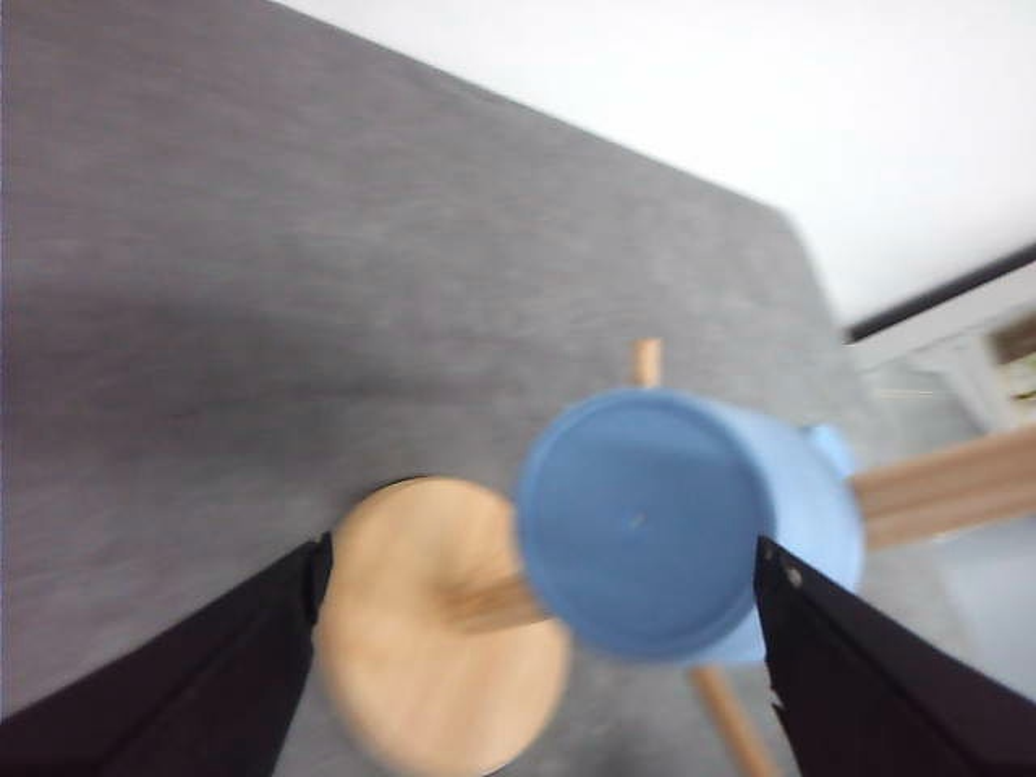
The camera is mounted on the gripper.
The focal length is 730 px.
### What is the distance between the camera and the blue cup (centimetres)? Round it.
16 centimeters

